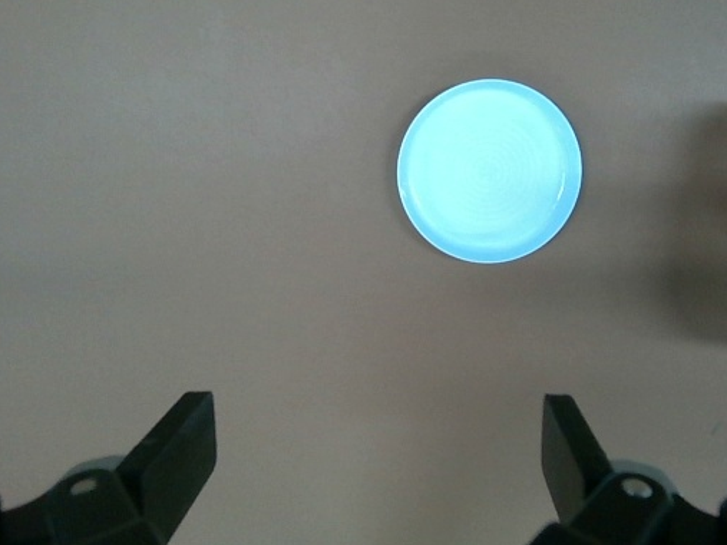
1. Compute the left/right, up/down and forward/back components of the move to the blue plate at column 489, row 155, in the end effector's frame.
88 mm to the right, 88 mm up and 416 mm forward
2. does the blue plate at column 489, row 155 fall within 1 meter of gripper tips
yep
